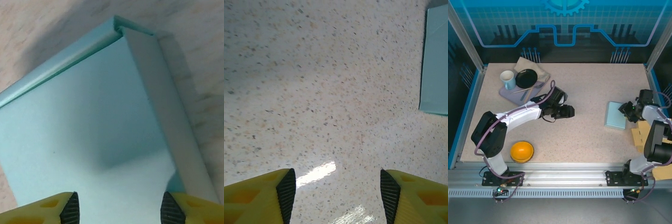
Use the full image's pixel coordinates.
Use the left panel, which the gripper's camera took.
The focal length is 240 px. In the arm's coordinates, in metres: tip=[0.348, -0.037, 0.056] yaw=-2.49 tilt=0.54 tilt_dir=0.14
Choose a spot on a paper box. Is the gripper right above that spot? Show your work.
Paper box: at (100, 150)
Where the gripper would land: (132, 192)
Gap right in the picture ≈ -0.016 m
Gap up in the picture ≈ 0.017 m
Picture right, in the arm's axes = (cos(yaw), sin(yaw)) = (cos(-2.49), sin(-2.49)) = (-0.795, -0.606)
Picture up, in the arm's axes = (-sin(yaw), cos(yaw)) = (0.606, -0.795)
Move = gap right × picture right + gap up × picture up = -0.016 × (-0.795, -0.606) + 0.017 × (0.606, -0.795) = (0.023, -0.004) m
New position = tip + move = (0.348, -0.037) + (0.023, -0.004) = (0.371, -0.041) m
Length of the move = √(0.023² + (-0.004)²) = 0.023 m
Lined up (within 0.02 m)? 0.023 ≥ 0.02, so no
